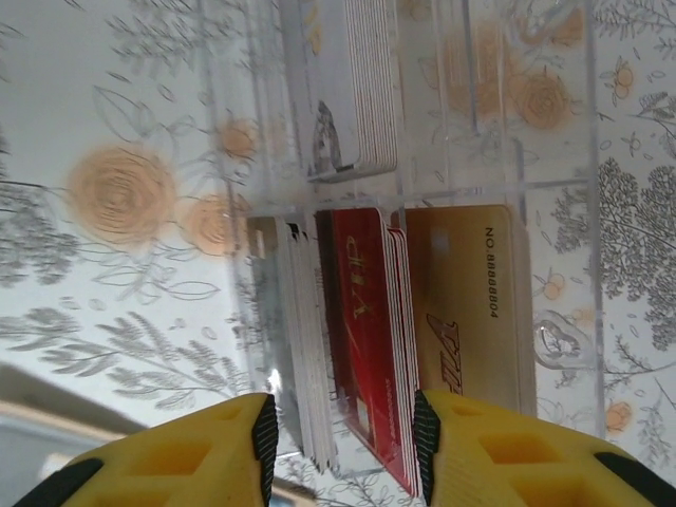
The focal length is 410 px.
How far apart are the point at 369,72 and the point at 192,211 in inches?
4.02

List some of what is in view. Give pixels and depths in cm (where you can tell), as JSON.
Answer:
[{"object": "credit cards", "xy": [364, 327], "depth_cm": 13.5}, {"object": "clear tray", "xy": [555, 264]}]

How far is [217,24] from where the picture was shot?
0.173 m

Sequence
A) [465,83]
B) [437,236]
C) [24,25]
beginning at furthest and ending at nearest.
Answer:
[465,83] → [24,25] → [437,236]

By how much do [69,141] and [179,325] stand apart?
88mm

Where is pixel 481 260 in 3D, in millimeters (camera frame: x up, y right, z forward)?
(-2, 38, 113)

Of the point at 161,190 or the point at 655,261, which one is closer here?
the point at 161,190

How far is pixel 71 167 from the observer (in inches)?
6.56

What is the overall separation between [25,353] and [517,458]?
7.46 inches

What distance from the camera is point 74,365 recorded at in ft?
0.572

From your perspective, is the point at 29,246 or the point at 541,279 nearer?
the point at 29,246

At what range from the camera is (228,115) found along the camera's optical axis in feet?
0.584

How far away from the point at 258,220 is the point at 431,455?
0.130 m

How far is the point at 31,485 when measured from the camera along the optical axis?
0.541 ft

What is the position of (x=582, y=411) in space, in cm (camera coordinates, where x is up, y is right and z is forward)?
(-9.1, 14.0, 23.6)

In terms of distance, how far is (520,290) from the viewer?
4.15 inches

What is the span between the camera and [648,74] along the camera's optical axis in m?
0.224

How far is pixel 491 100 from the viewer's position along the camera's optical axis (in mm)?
205
